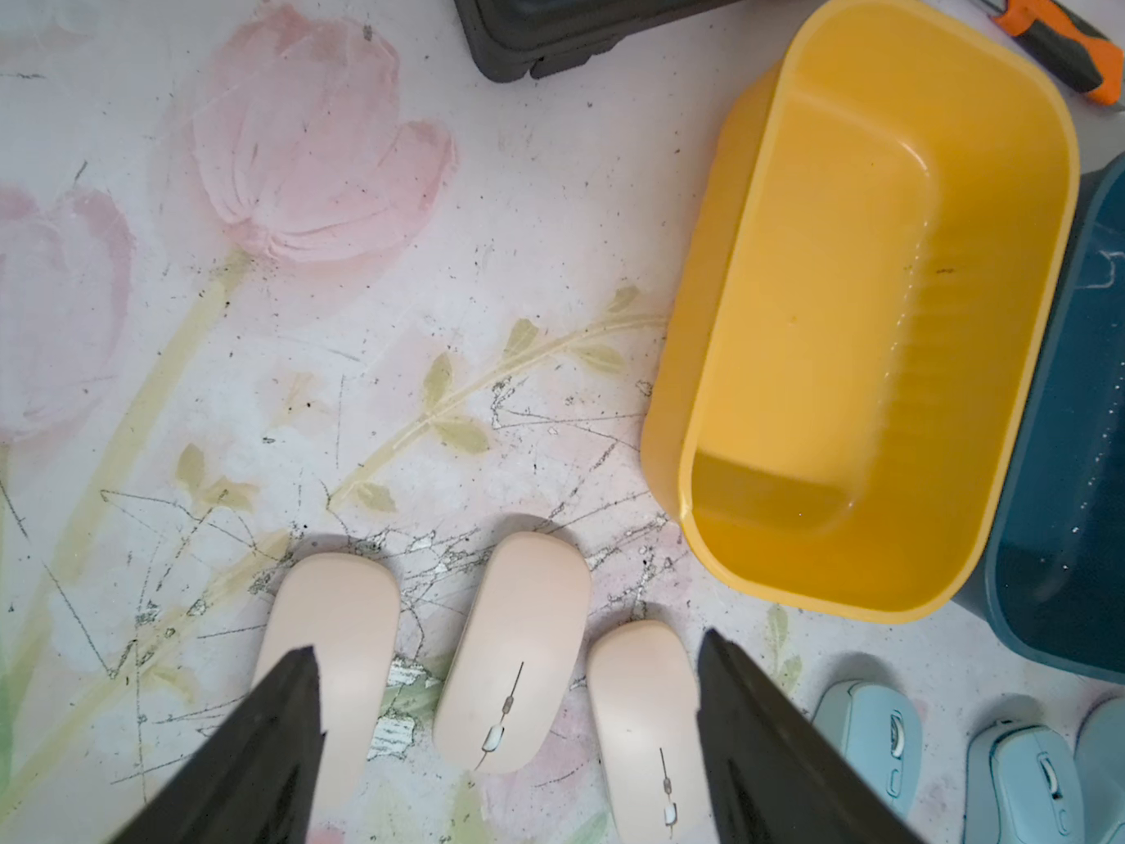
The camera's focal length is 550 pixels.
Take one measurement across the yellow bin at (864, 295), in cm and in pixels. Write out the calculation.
Real span ≈ 24.3 cm
Edges: (782, 602), (940, 13)
Span in the image = √((940 − 782)² + (602 − 13)²) = 610 px
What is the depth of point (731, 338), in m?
0.291
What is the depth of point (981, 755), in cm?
34.0
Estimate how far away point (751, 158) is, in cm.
22.8
